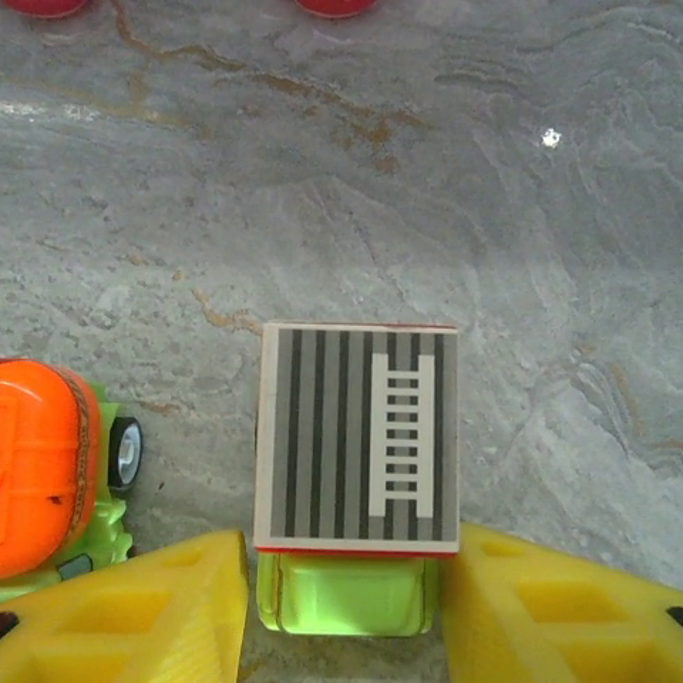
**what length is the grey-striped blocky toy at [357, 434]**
approx. 44 mm

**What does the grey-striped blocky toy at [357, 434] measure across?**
approx. 25 mm

